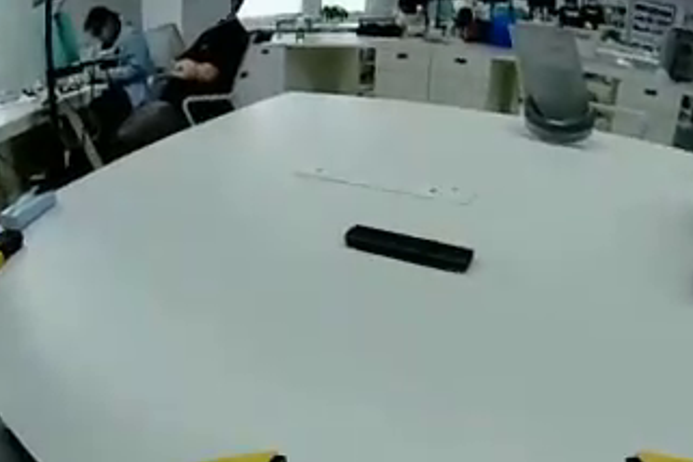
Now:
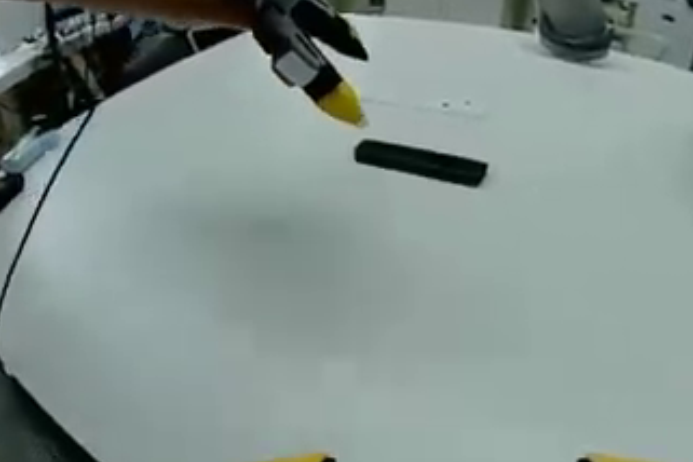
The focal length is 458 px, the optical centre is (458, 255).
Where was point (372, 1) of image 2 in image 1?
[362, 79]
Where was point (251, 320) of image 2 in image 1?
[247, 397]
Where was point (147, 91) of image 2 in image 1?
[143, 161]
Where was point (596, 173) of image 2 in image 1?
[578, 256]
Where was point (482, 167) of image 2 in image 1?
[468, 253]
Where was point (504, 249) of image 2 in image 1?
[489, 333]
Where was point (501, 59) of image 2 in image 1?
[487, 143]
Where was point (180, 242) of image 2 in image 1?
[177, 317]
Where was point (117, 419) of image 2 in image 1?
out of view
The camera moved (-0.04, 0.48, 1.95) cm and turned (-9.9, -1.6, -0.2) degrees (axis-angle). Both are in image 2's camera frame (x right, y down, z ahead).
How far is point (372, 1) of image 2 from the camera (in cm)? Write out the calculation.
Same point in image 1: (362, 79)
Lens distortion: too large to triangulate
Estimated depth ≈ 294.8 cm
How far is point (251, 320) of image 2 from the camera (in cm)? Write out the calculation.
Same point in image 1: (247, 397)
Lens distortion: too large to triangulate
Estimated depth ≈ 31.7 cm
